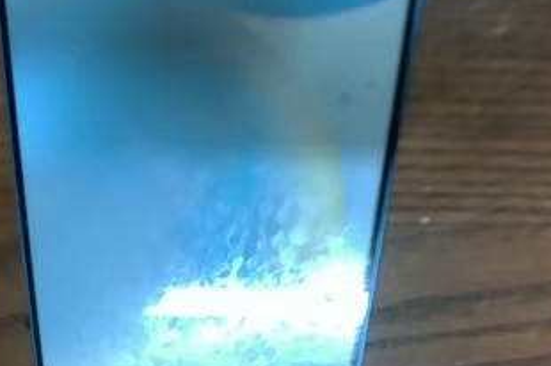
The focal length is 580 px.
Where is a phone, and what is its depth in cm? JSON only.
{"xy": [210, 11], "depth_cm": 10.0}
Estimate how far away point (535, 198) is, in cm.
12.5
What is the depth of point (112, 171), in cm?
11.3
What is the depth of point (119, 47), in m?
0.10
